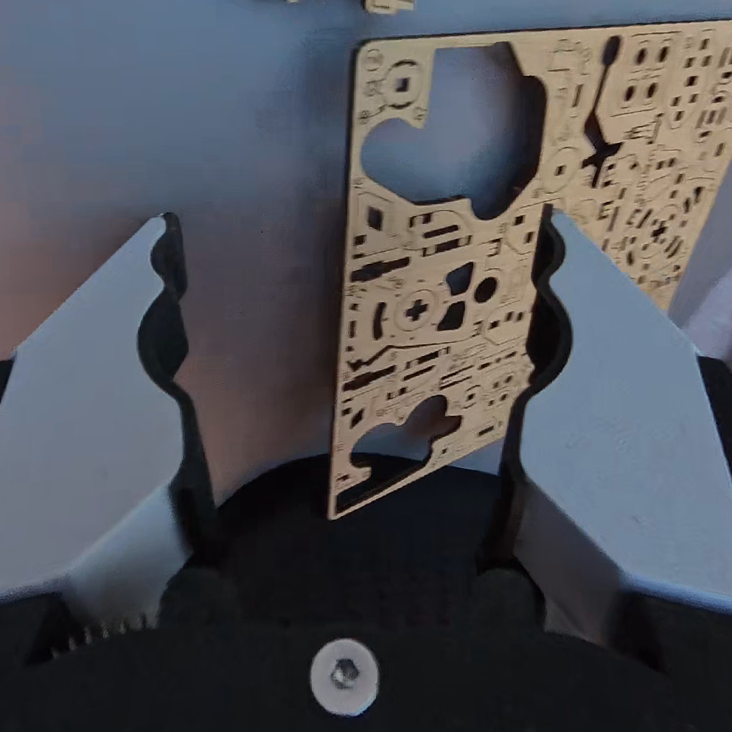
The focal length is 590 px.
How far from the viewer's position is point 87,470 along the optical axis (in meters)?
0.076

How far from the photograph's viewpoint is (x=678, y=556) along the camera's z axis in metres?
0.068

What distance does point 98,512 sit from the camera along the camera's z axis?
7.1 cm

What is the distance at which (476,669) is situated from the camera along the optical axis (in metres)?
0.056

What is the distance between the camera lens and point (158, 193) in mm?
141

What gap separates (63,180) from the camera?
12.9cm
